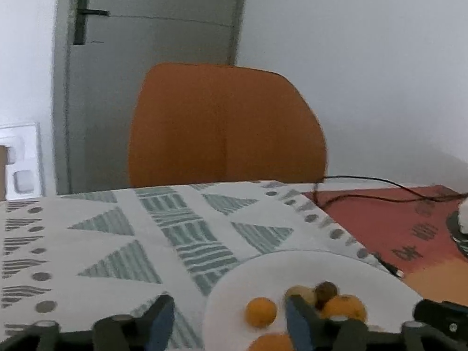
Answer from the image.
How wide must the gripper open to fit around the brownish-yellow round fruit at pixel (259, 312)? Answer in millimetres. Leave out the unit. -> 25
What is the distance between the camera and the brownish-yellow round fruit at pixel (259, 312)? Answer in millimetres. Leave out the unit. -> 259
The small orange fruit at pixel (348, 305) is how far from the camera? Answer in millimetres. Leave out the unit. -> 266
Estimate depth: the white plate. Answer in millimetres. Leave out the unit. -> 302
